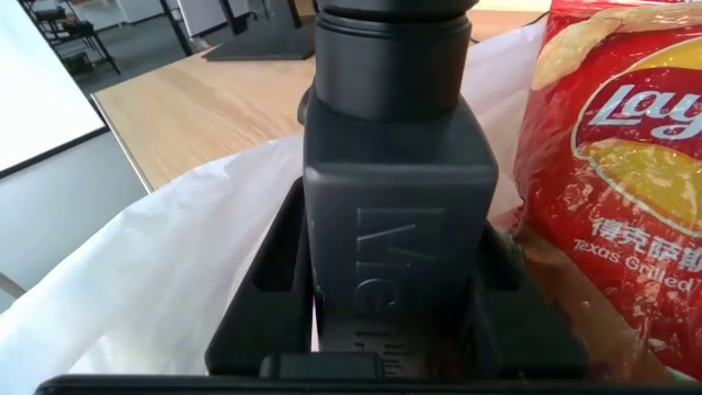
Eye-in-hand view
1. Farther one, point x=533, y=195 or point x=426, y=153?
point x=533, y=195
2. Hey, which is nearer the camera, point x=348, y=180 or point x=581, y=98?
point x=348, y=180
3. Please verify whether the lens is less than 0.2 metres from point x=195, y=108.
no
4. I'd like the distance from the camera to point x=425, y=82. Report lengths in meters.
0.069 metres
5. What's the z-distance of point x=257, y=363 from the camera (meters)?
0.065 metres
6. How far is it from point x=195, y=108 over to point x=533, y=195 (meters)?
0.439 metres
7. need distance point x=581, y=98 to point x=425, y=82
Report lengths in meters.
0.096 metres
